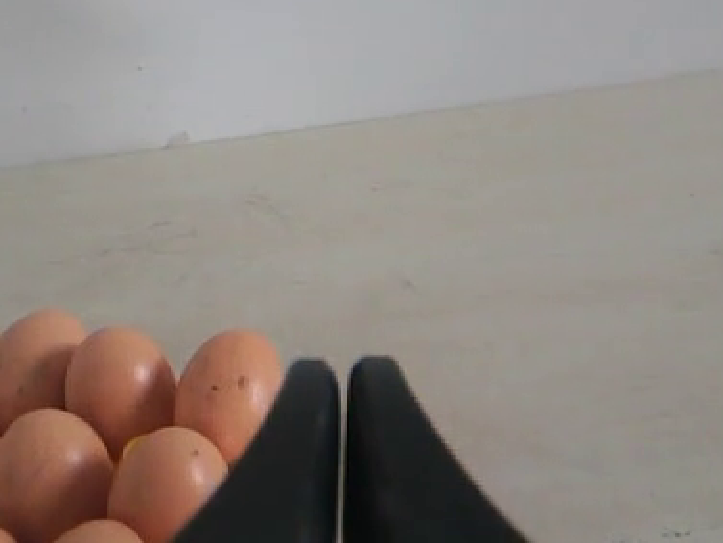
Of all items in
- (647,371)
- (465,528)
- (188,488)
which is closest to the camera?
(465,528)

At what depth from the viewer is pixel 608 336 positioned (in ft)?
1.483

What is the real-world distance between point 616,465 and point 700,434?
0.123 feet

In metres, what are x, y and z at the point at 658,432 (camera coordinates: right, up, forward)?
(0.121, -0.065, 0.398)

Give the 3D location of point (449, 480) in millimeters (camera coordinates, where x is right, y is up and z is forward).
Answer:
(8, -19, 90)

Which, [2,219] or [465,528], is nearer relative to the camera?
[465,528]

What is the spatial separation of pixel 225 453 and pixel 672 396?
0.192 metres

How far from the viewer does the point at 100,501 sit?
0.352m

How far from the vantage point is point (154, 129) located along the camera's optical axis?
71.3 centimetres

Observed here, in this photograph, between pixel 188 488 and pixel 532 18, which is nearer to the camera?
pixel 188 488

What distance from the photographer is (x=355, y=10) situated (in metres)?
0.651

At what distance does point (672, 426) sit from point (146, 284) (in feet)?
0.995

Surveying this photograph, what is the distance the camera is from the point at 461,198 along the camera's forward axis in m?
0.578

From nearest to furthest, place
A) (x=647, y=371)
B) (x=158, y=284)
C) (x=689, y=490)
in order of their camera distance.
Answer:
1. (x=689, y=490)
2. (x=647, y=371)
3. (x=158, y=284)

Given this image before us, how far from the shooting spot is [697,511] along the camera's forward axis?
365 millimetres

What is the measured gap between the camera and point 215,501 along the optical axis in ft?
0.280

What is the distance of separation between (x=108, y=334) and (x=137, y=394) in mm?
30

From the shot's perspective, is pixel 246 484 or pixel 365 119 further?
pixel 365 119

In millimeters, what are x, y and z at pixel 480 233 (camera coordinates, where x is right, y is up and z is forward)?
(68, 22, 542)

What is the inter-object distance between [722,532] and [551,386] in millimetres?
97

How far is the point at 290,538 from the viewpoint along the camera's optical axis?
0.262ft

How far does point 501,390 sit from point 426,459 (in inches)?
13.67

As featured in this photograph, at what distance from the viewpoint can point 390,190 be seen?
60.2cm
